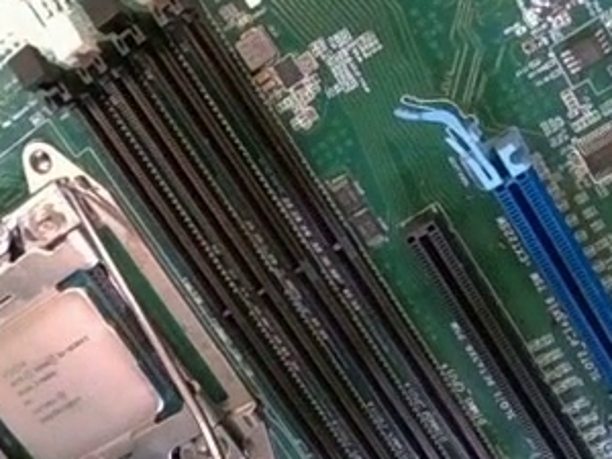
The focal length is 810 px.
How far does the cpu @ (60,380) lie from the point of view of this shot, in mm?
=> The camera sees the cpu @ (60,380) at a depth of 196 mm.
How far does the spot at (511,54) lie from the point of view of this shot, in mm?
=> The camera sees the spot at (511,54) at a depth of 172 mm.
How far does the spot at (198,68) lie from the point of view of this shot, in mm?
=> The camera sees the spot at (198,68) at a depth of 178 mm.
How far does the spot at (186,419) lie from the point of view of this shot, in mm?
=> The camera sees the spot at (186,419) at a depth of 195 mm.
